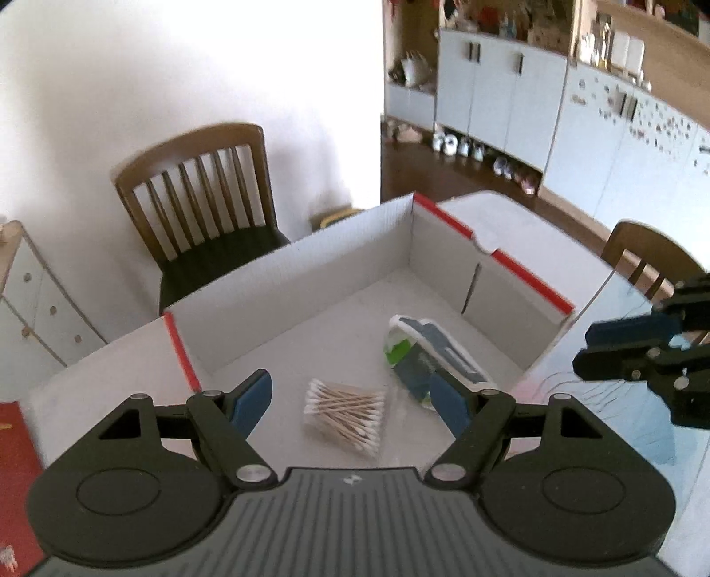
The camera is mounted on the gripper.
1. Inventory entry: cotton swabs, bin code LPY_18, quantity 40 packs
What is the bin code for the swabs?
LPY_18
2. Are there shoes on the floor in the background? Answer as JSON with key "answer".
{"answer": "yes"}
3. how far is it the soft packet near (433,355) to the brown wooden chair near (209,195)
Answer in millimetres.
Roughly 885 millimeters.
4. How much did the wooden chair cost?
Can't tell from the photo.
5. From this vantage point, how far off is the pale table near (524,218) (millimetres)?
It's about 485 millimeters away.
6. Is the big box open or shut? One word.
Open
